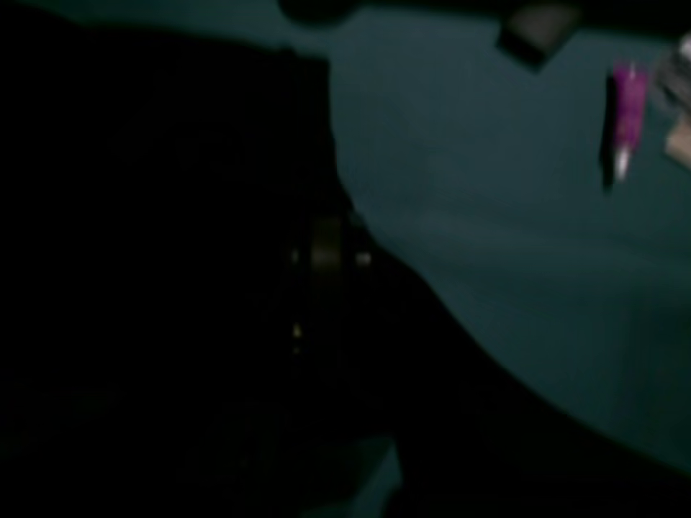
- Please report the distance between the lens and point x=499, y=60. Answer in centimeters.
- 27.7 cm.
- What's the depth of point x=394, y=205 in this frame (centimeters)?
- 25.3 cm.
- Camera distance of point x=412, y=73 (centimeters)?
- 27.7 cm.
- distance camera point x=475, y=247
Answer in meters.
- 0.245 m.
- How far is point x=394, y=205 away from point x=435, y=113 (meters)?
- 0.073 m.
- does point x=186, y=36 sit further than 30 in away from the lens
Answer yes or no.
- No.
